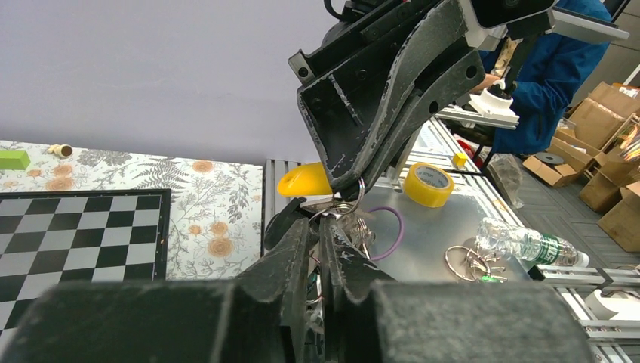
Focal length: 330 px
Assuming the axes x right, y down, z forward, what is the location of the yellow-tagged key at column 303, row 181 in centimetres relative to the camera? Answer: -0.9, -0.2, 15.8
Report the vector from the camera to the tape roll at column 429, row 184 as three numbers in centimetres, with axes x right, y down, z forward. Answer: 24.4, 0.0, 73.2
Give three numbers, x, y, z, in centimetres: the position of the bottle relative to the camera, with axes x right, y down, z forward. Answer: 35.6, 10.5, 63.2
